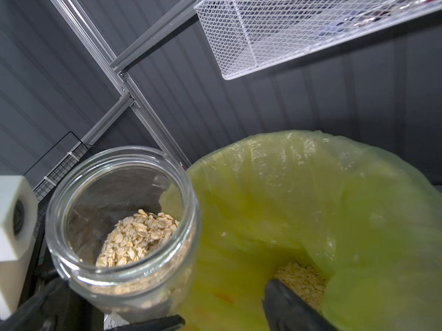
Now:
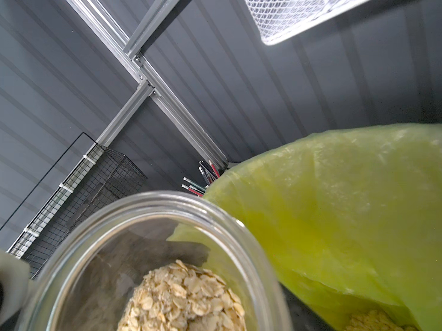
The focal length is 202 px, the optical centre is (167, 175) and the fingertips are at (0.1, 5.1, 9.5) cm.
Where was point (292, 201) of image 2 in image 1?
[239, 180]
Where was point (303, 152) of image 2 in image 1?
[245, 146]
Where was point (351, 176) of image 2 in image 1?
[274, 162]
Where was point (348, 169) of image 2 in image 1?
[269, 156]
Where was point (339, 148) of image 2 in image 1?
[265, 144]
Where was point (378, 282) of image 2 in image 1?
[289, 234]
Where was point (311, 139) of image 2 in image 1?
[250, 139]
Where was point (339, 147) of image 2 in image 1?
[264, 143]
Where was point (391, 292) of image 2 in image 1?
[296, 239]
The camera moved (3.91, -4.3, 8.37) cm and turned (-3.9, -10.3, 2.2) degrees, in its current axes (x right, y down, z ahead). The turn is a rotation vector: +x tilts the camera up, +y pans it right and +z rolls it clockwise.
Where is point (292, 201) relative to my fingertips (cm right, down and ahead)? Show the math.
Match in image 1: (239, 180)
Lens distortion: small
Corrected for the turn = (239, 180) rotated by (3.9, 10.3, -2.2) degrees = (283, 162)
Shift in y = 162 − 201 = -39 px
Pixels from centre = 162 − 175 = -13 px
Depth = (focal length × move down − pixels from centre × move ahead) / shift = (202 × (-4.3) − (-13) × 8.37) / (-39) = (-868.6 − (-108.81)) / (-39) = -759.79 / (-39) = 19.5 cm
Right of the camera ≈ 12.1 cm
Down from the camera ≈ 2.3 cm
Offset = (right, down, depth) − fingertips = (12.1, 2.3, 19.5) − (0.1, 5.1, 9.5) = (12.0, -2.8, 10.0) cm
Would the fingertips close on that exact spot? no
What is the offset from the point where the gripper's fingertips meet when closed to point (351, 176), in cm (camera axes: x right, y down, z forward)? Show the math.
Match in image 1: (274, 162)
Lens distortion: small
Corrected for the turn = (274, 162) rotated by (3.9, 10.3, -2.2) degrees = (326, 140)
Shift in y = 140 − 176 = -36 px
Pixels from centre = 140 − 175 = -35 px
Depth = (focal length × move down − pixels from centre × move ahead) / shift = (202 × (-4.3) − (-35) × 8.37) / (-36) = (-868.6 − (-292.95)) / (-36) = -575.65 / (-36) = 16.0 cm
Right of the camera = (x − centre x) × depth / focal length = (351 − 167) × 16.0 / 202 = 14.6 cm
Down from the camera = (y − centre y) × depth / focal length = (176 − 175) × 16.0 / 202 = 0.1 cm
Offset = (right, down, depth) − fingertips = (14.6, 0.1, 16.0) − (0.1, 5.1, 9.5) = (14.5, -5.0, 6.5) cm
Would the fingertips close on that exact spot? no
